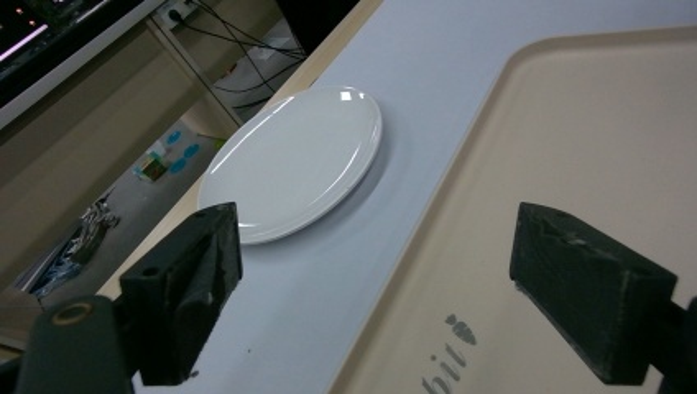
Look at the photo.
distance point x=375, y=202 to point x=658, y=247 (centimeters) = 17.1
the white plate near x=293, y=161 vs the tray near x=592, y=164 depth delta (centimeters) = 13.4
point x=184, y=306 camera distance (centimeters) = 6.7
